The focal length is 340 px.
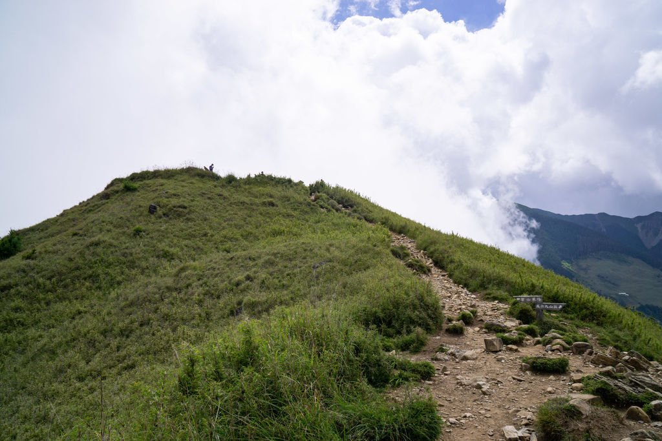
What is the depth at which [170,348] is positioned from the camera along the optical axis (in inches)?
427

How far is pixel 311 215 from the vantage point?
24.5 meters

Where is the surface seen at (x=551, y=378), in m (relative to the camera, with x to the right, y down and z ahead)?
(3.70, 2.66, 5.64)

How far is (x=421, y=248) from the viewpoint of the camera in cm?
1788

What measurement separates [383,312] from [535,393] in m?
3.73

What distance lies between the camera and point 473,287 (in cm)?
1214

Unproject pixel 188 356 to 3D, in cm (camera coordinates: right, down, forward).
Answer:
(-196, 187, 461)

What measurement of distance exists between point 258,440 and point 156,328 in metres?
10.7

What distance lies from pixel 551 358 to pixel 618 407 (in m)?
1.45

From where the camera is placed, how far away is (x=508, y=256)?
56.6 feet

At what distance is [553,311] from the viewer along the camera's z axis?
31.7 feet

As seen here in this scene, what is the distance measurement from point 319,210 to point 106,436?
21833 millimetres

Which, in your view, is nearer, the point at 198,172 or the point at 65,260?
the point at 65,260

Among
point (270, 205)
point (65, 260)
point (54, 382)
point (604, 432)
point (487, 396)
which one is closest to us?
point (604, 432)

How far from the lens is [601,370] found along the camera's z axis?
5.51m

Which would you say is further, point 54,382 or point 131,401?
point 54,382

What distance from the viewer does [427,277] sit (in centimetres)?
1405

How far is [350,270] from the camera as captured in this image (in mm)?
13602

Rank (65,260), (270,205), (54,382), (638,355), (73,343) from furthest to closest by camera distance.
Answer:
(270,205), (65,260), (73,343), (54,382), (638,355)

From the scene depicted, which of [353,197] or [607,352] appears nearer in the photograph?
[607,352]

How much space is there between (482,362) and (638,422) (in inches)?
101

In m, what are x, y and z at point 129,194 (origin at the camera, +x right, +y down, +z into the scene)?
(-16.57, -2.18, 27.62)

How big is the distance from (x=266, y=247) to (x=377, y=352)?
1392cm
